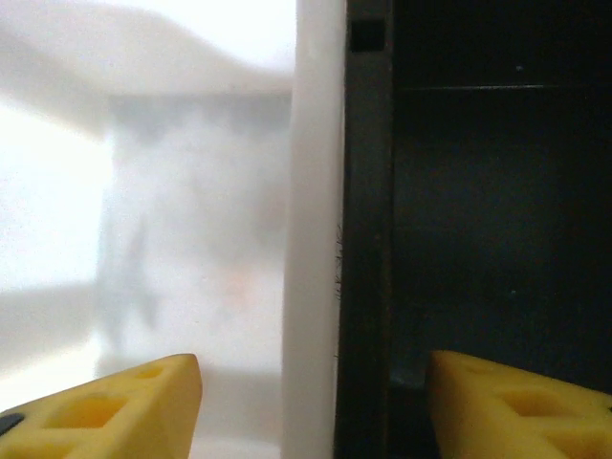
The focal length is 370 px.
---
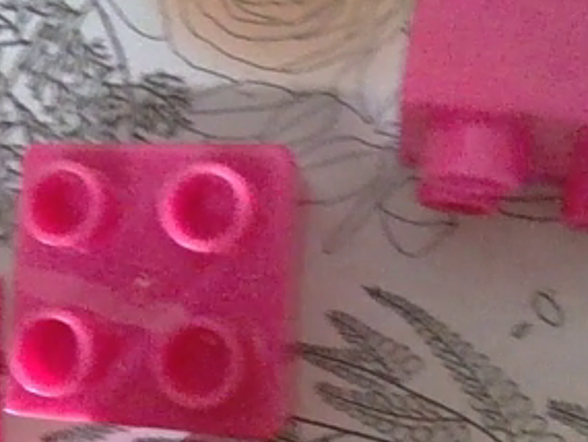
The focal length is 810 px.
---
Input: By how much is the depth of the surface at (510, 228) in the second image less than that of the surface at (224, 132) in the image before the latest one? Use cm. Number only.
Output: 5.6
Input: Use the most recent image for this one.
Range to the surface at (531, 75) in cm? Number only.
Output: 7.3
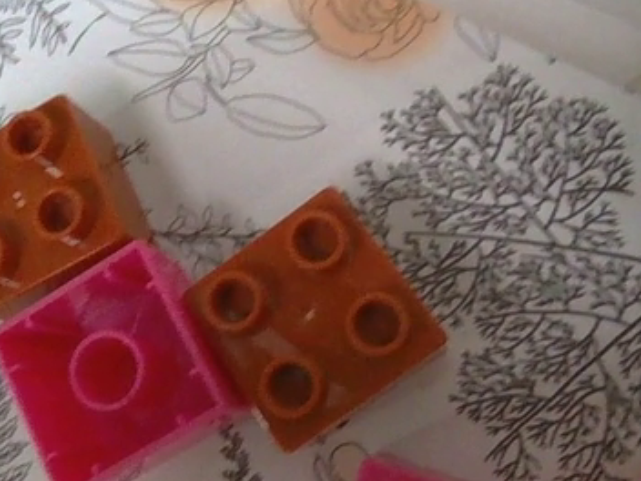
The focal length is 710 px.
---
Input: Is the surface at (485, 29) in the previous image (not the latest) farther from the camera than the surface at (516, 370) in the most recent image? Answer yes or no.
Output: no
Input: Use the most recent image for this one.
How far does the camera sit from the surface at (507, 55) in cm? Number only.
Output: 13.8
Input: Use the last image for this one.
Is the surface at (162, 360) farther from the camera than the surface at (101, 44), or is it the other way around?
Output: surface at (101, 44)
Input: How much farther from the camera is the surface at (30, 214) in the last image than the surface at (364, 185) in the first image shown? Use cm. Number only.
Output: 5.1
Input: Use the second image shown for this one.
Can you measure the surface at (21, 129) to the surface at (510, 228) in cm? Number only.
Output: 6.7
